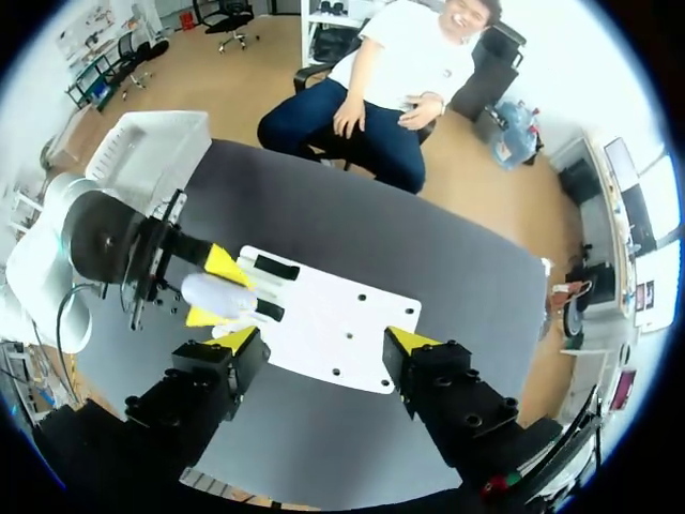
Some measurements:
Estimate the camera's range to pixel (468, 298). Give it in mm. Approx. 350 mm.
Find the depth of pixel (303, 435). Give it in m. Approx. 0.277 m.
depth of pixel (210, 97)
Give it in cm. Approx. 133.9 cm.
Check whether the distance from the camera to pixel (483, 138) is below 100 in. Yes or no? Yes.
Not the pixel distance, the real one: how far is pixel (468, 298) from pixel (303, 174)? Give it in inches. Approx. 14.7 in.
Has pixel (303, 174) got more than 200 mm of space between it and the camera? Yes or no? Yes.
